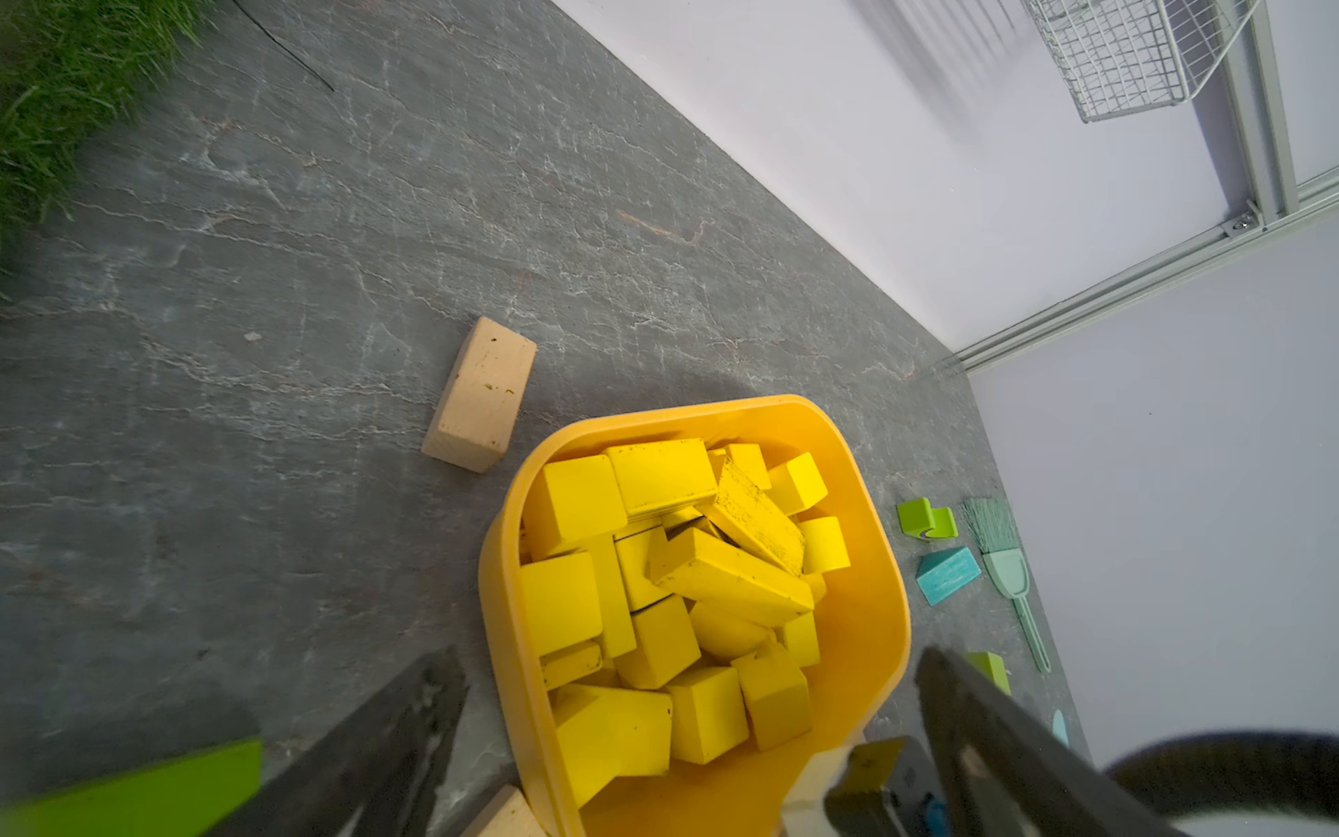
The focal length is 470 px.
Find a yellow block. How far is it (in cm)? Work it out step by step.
Position in the image: (708, 699)
Opposite edges: (672, 719), (745, 712)
Size in the image = √((745 − 672)² + (719 − 712)²) = 73 px
Actual size ≈ 3.6 cm
Depth = focal length × actual size / size in the image = 470 × 3.6 / 73 = 23.2 cm
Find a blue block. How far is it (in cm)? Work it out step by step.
Position in the image: (950, 570)
Opposite edges: (920, 587), (971, 553)
Size in the image = √((971 − 920)² + (587 − 553)²) = 61 px
Actual size ≈ 5.7 cm
Depth = focal length × actual size / size in the image = 470 × 5.7 / 61 = 43.9 cm
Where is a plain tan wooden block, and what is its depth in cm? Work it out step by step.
Position in the image: (471, 425)
Opposite edges: (457, 465), (509, 330)
Size in the image = √((509 − 457)² + (465 − 330)²) = 145 px
Actual size ≈ 6.4 cm
Depth = focal length × actual size / size in the image = 470 × 6.4 / 145 = 20.7 cm
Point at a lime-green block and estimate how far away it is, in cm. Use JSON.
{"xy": [164, 800], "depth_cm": 11.8}
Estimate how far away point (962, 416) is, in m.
0.730
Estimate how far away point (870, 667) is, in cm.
26.5
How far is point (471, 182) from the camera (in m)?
0.286
